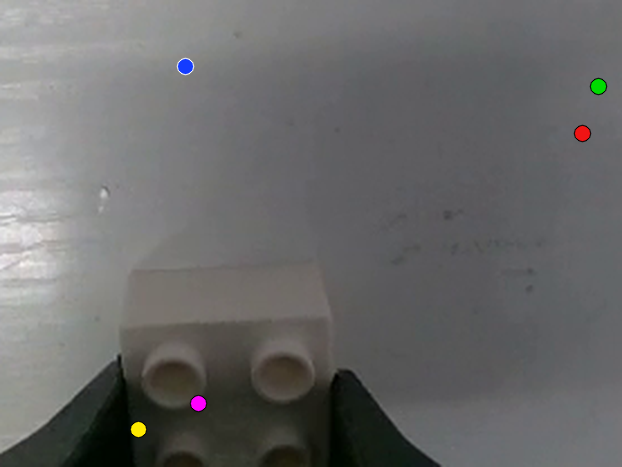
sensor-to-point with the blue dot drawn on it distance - 133 mm
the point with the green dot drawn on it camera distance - 140 mm
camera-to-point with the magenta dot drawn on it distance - 130 mm
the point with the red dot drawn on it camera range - 143 mm
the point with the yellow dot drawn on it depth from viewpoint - 130 mm
